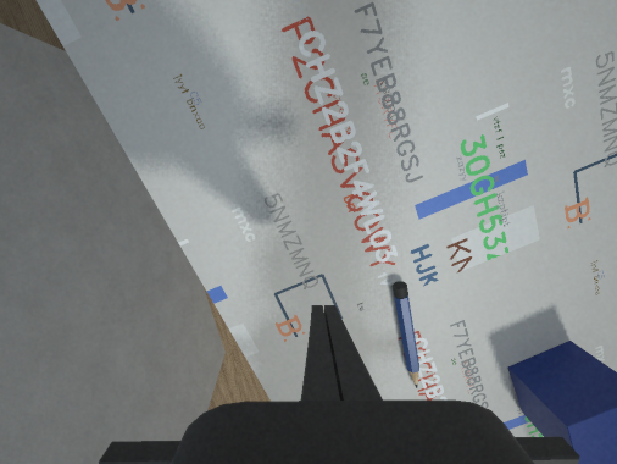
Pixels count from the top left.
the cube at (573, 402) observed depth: 0.19 m
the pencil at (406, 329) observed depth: 0.21 m
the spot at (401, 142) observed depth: 0.18 m
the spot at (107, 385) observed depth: 0.44 m
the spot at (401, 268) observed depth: 0.20 m
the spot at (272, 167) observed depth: 0.18 m
